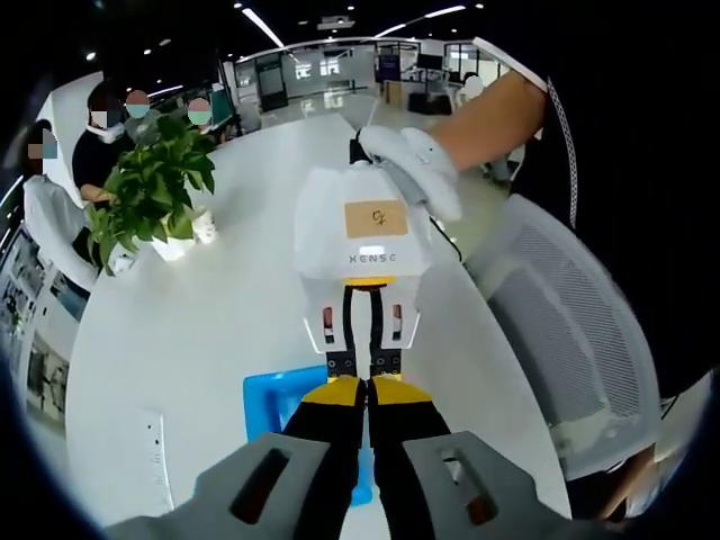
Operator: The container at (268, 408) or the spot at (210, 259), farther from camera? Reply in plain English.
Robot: Of the container at (268, 408) and the spot at (210, 259), the one with the larger depth is the spot at (210, 259).
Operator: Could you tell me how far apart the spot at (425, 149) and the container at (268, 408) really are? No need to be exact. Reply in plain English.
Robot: A straight line from the spot at (425, 149) to the container at (268, 408) would be 322 mm long.
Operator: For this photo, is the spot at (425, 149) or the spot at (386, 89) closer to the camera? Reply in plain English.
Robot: Weighing the spot at (425, 149) against the spot at (386, 89) for camera distance, the nearer is the spot at (425, 149).
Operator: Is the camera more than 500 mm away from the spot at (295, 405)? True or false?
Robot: false
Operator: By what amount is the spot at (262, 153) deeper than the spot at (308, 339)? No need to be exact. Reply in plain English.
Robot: The camera's distance to the spot at (262, 153) is greater than its distance to the spot at (308, 339) by 564 mm.
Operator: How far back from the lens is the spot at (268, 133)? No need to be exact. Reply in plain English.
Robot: The distance between the lens and the spot at (268, 133) is 1165 mm.
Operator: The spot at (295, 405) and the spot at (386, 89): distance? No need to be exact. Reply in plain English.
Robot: The Euclidean distance from the spot at (295, 405) to the spot at (386, 89) measures 5498 mm.
